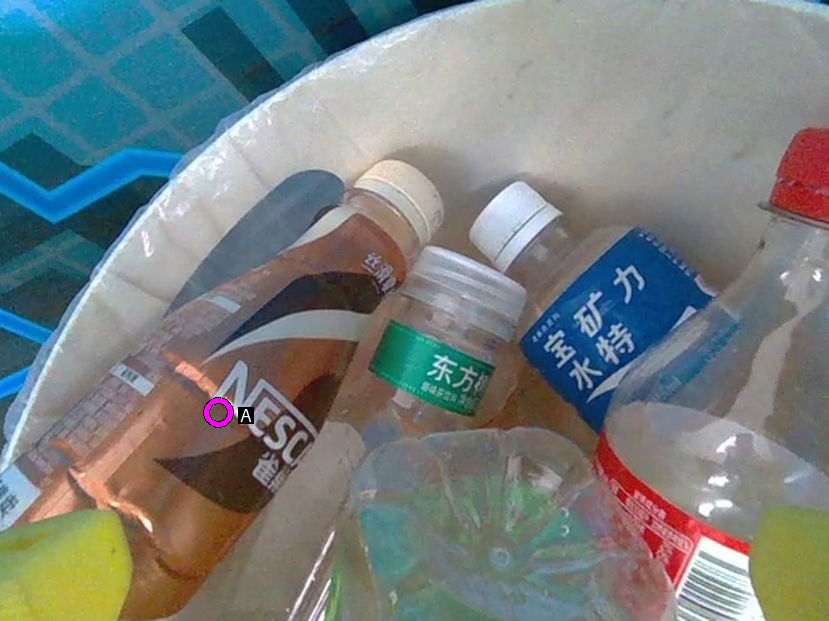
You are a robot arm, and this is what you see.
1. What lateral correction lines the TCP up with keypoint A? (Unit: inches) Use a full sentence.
The arm's lateral step to align the jaws with keypoint A is 2.1 inches left.
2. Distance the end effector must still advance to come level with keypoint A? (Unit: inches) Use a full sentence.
The axial distance from the jaws to keypoint A is 2.4 inches.
